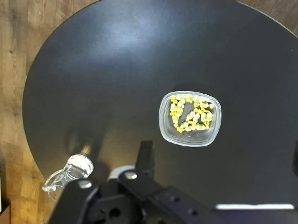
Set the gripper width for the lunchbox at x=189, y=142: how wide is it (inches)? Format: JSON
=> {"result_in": 7.0}
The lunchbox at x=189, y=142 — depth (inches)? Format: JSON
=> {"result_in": 31.3}
